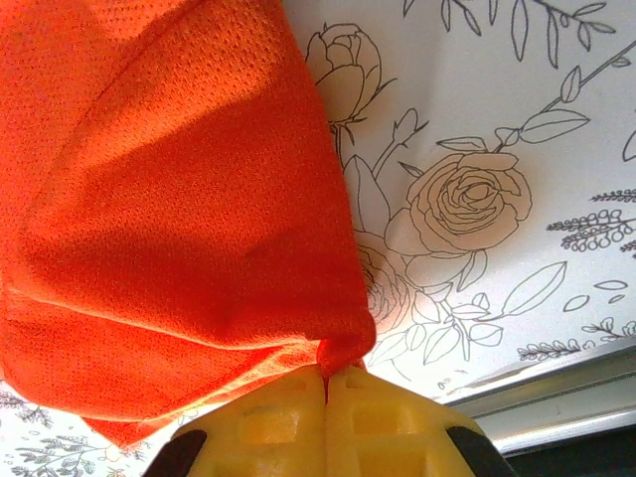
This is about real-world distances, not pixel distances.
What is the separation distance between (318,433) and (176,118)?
0.225 ft

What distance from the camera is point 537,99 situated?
7.4cm

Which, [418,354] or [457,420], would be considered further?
[418,354]

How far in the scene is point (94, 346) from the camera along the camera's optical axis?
0.128m

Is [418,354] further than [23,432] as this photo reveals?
No

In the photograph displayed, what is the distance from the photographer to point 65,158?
0.091 metres

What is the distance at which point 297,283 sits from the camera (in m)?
0.098

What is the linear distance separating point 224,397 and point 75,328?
0.054 metres

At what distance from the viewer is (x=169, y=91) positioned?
80mm

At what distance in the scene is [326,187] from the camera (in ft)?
0.288

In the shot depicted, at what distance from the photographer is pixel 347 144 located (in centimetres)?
8.6

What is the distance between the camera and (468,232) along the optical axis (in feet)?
0.300

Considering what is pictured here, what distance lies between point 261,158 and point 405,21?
3.9cm

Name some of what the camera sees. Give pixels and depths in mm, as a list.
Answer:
- t-shirt [179,199]: 93 mm

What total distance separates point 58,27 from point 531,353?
0.459 feet

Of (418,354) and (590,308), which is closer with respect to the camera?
(590,308)

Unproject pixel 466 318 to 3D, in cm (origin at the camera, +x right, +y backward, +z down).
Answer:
(4.0, -10.6, 2.2)

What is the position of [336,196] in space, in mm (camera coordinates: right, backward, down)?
(4, -89, -10)
